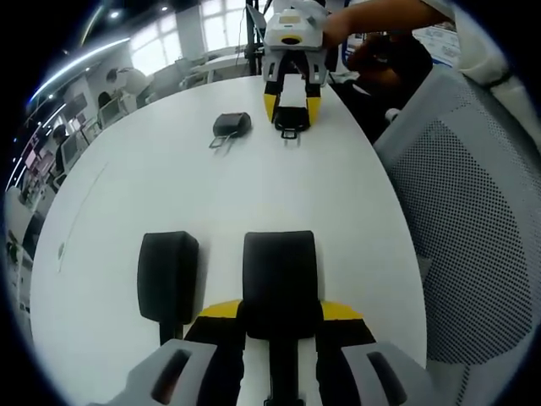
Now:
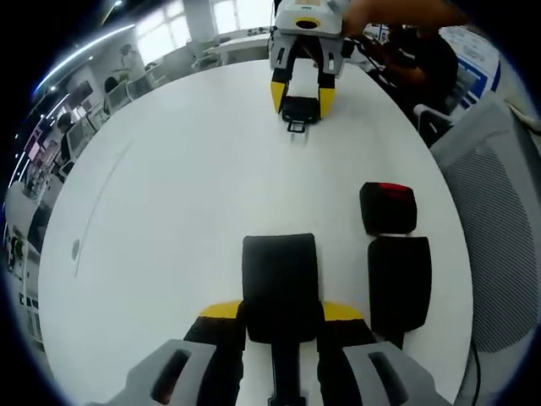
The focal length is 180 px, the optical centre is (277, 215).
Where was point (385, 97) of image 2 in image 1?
[335, 101]
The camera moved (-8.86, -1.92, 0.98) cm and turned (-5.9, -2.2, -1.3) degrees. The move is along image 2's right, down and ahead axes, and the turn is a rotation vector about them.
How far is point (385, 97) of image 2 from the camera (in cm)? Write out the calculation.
Match in image 1: (335, 101)
Lens distortion: too large to triangulate
Depth: about 27.2 cm
